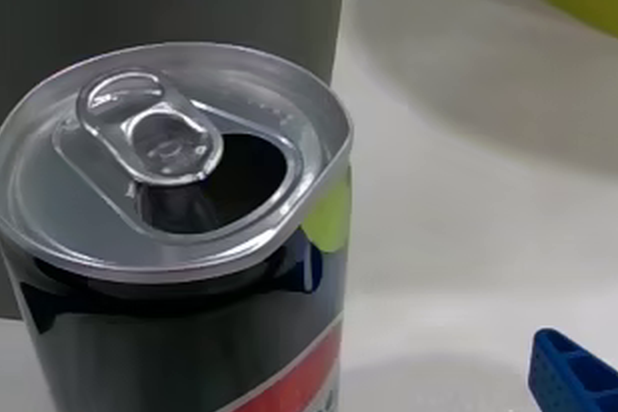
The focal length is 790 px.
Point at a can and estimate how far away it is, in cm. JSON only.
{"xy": [185, 335], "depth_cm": 10.1}
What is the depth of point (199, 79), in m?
0.125
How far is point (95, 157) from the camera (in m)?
0.114
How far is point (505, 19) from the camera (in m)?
0.341
